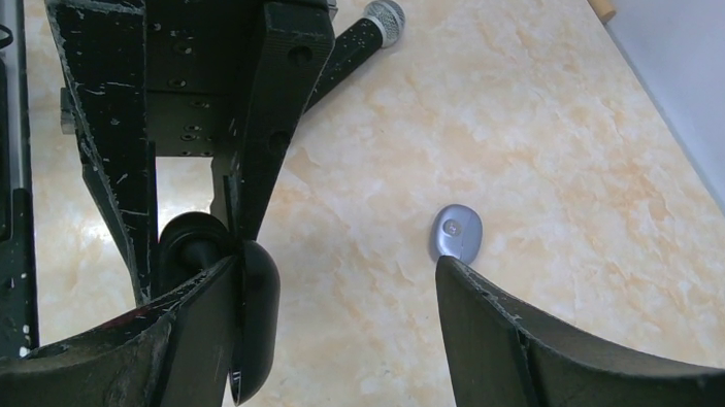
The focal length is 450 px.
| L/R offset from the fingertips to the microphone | right 30 mm |
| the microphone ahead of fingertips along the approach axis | 374 mm |
